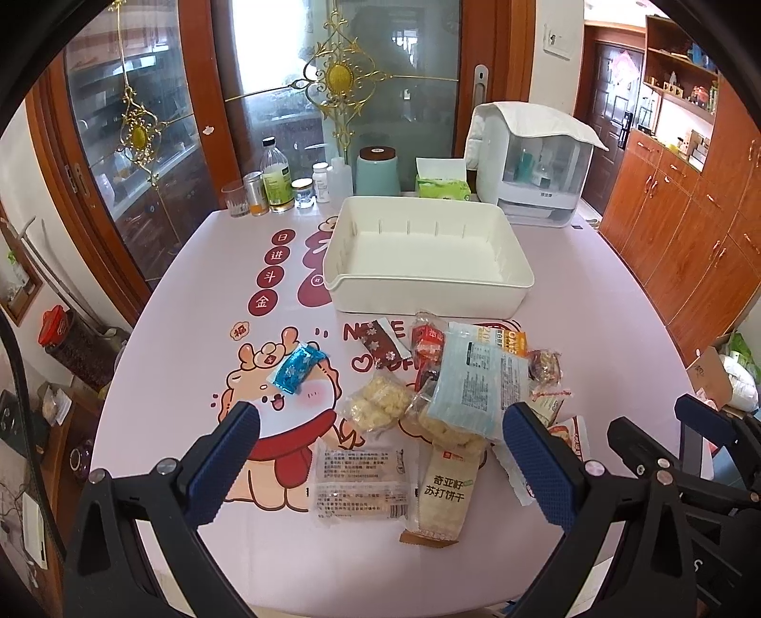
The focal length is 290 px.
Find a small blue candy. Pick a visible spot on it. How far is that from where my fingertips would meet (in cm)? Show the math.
Where the fingertips would meet: pixel (377, 398), depth ≈ 13.1 cm
Small blue candy: pixel (297, 369), depth ≈ 37.6 cm
Forward = object depth − fingertip depth = 37.6 − 13.1 = 24.5 cm
Right of the fingertips ≈ -10.8 cm
Down from the fingertips ≈ 2.9 cm
Distance = √(forward² + right² + down²) = √(24.5² + (-10.8)² + 2.9²) = 26.9 cm
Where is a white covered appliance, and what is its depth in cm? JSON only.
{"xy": [533, 166], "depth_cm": 52.7}
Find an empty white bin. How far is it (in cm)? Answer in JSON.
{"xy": [424, 251], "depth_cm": 56.4}
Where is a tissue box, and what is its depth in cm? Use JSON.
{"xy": [443, 183], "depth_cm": 63.6}
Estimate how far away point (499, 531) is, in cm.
25.1
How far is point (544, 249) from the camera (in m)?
0.579
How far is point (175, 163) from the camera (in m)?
0.651
